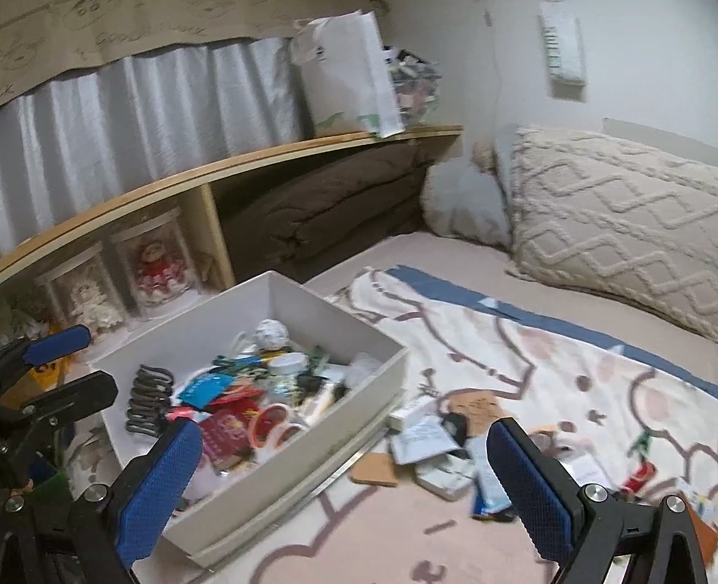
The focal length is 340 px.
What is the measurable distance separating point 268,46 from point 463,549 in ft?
4.185

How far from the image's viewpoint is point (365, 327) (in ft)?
1.321

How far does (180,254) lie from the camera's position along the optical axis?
0.687 meters

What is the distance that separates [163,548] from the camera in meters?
0.242

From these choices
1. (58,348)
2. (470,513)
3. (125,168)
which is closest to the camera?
(58,348)

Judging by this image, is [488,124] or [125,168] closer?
[125,168]

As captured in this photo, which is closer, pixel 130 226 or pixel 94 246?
pixel 94 246

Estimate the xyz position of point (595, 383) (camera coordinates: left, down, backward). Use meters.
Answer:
(-0.342, 0.121, -0.387)

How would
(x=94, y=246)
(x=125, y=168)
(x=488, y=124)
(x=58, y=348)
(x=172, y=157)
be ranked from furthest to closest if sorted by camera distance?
(x=488, y=124) > (x=172, y=157) > (x=125, y=168) > (x=94, y=246) > (x=58, y=348)

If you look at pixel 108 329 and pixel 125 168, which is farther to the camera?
pixel 125 168

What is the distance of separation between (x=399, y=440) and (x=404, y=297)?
0.319 meters

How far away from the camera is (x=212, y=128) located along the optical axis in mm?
855

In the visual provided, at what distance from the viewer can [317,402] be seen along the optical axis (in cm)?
37.3

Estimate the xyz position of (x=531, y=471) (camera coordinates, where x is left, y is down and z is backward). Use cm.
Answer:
(-4.7, 4.7, -7.4)

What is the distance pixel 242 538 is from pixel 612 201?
864 mm

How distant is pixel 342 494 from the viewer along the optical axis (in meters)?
0.319

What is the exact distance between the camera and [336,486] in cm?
33.1

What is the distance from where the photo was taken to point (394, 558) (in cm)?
24.6

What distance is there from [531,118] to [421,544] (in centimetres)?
128.4

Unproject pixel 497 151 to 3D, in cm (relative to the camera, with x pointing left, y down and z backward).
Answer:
(-37.6, -39.0, -82.0)

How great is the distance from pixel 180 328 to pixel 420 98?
0.923 m

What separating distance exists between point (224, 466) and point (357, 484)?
146 millimetres

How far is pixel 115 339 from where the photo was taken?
0.579 m
